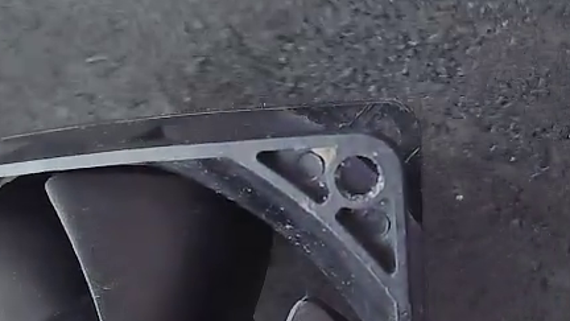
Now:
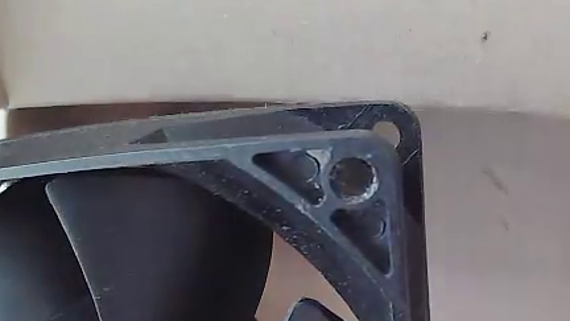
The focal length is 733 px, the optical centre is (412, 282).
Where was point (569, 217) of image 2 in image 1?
out of view
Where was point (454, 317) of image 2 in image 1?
out of view
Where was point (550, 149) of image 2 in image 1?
out of view
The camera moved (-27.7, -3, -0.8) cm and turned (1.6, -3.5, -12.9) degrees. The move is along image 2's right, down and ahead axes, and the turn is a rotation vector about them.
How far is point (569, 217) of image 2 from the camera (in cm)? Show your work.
Match in image 1: out of view, so can't triangulate
Estimated depth: about 21.1 cm
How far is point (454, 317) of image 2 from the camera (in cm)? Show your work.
Match in image 1: out of view, so can't triangulate
Estimated depth: about 22.6 cm
